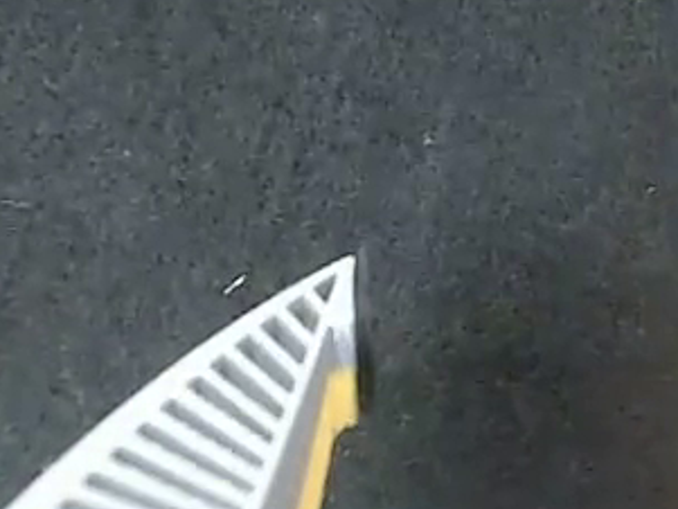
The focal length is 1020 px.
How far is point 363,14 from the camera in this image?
18.2cm

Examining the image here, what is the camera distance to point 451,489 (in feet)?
0.56

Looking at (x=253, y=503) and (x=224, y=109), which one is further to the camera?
(x=224, y=109)

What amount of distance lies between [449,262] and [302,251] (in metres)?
0.03

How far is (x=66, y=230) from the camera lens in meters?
0.17

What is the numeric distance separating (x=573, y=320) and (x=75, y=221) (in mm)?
86

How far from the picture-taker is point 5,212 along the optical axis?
0.17m

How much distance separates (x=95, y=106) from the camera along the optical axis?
177 millimetres

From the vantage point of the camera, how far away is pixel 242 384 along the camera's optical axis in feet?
0.36

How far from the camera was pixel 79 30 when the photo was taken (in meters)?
0.18

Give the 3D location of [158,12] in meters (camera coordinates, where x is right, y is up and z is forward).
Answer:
(-0.032, 0.042, 0.180)

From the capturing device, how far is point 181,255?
174 millimetres

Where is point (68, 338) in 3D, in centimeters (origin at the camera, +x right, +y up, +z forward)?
(-4.3, -1.3, 17.1)

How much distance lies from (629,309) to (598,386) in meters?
0.01

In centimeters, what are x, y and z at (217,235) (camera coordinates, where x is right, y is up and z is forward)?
(-2.0, 0.3, 17.5)

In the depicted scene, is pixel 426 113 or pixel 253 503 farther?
pixel 426 113

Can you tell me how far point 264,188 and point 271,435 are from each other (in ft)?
0.26

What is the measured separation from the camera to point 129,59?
0.584ft

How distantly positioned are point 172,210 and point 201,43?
0.03 metres

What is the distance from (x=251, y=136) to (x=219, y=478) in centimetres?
9.0
